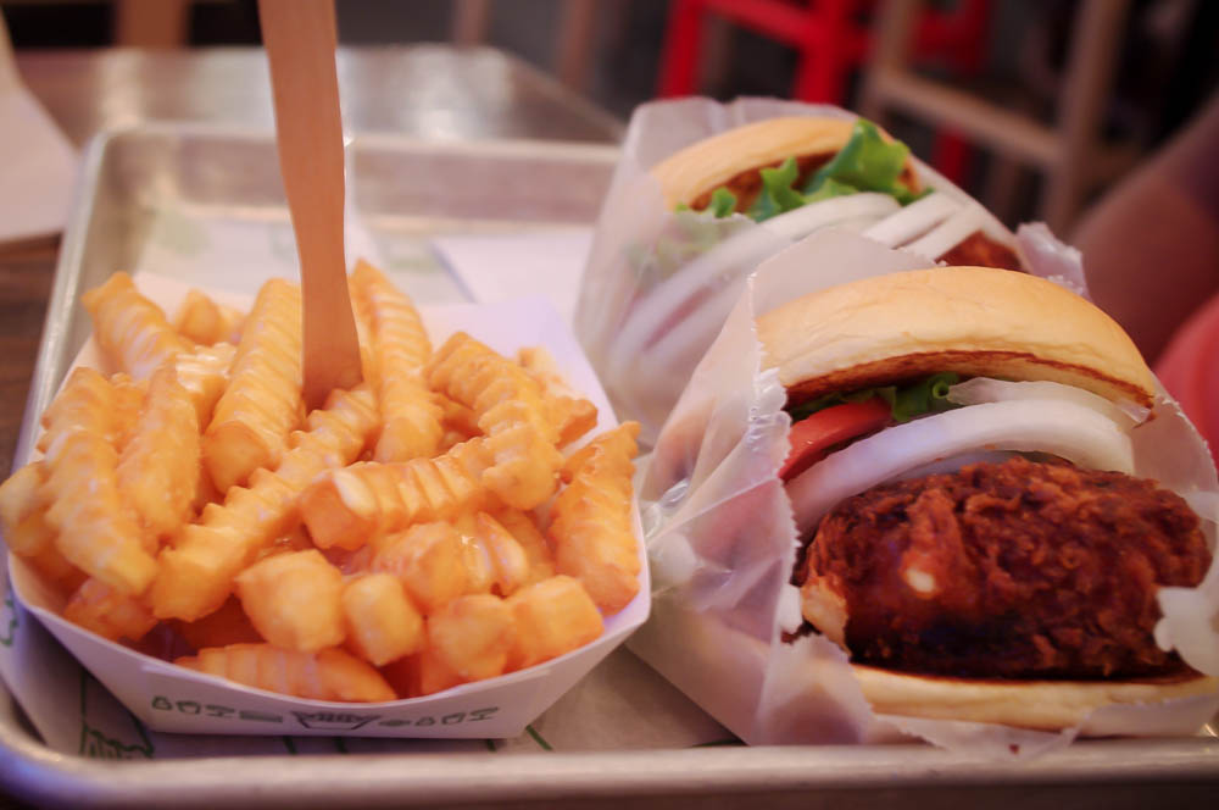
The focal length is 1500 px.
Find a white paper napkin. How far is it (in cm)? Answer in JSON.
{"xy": [519, 265], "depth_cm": 58.5}
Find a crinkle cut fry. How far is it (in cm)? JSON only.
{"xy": [257, 510], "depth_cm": 33.3}
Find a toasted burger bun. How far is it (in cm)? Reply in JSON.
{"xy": [952, 333], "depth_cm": 37.2}
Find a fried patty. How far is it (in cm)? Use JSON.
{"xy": [1006, 571], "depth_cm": 35.1}
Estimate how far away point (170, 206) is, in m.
0.581
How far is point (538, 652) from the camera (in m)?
0.333
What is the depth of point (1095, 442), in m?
0.377
